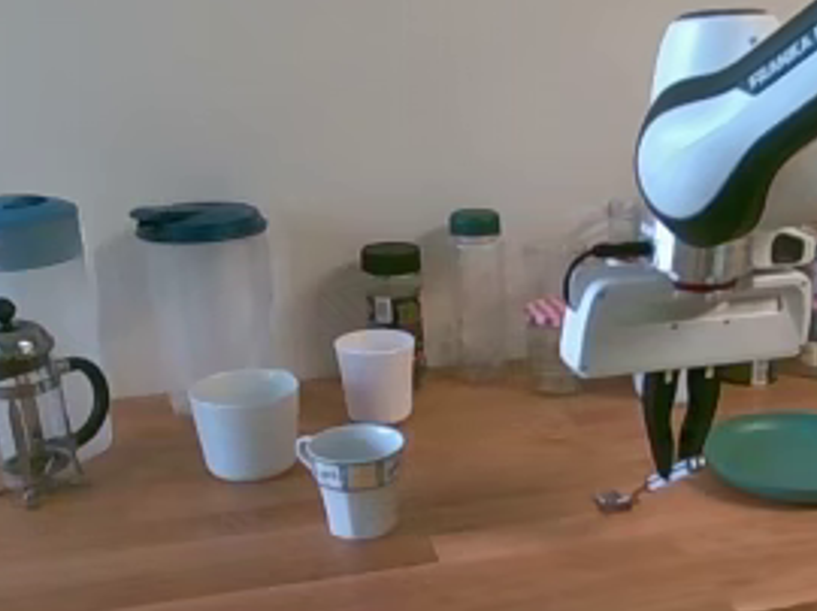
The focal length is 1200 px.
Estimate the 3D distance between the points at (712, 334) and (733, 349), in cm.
2.4
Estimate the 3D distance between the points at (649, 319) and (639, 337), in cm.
1.5
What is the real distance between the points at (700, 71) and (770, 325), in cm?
20.8
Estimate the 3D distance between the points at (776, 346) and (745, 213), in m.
0.239
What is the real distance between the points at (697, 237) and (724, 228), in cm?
2.0
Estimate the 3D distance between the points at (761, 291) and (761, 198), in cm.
20.3
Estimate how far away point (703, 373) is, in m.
0.927
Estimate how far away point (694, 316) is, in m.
0.896
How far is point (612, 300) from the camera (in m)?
0.861
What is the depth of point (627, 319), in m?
0.875
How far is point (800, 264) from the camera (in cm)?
89.1
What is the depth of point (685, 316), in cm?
89.3
